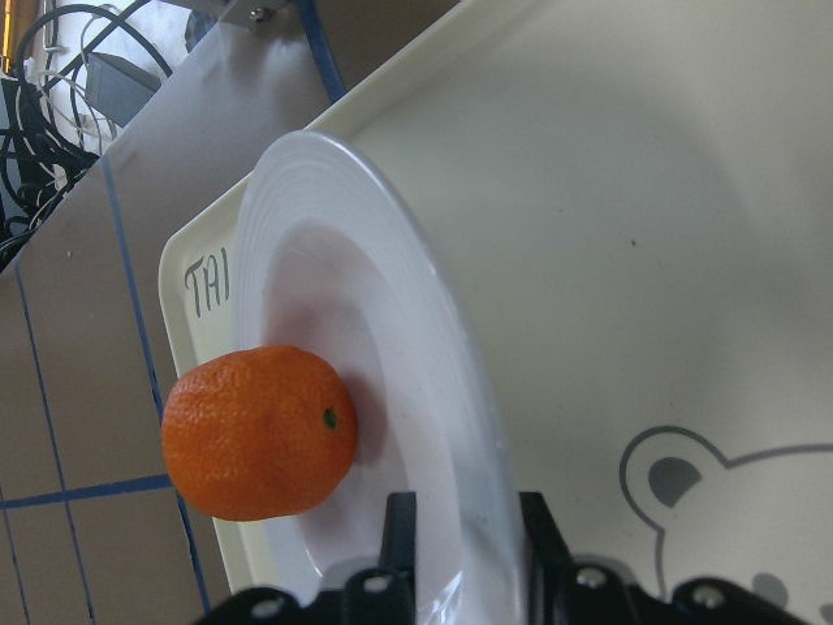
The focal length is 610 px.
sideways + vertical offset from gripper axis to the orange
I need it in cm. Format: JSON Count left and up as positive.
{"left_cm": 6.7, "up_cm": 1.4}

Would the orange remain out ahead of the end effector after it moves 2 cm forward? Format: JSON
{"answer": true}

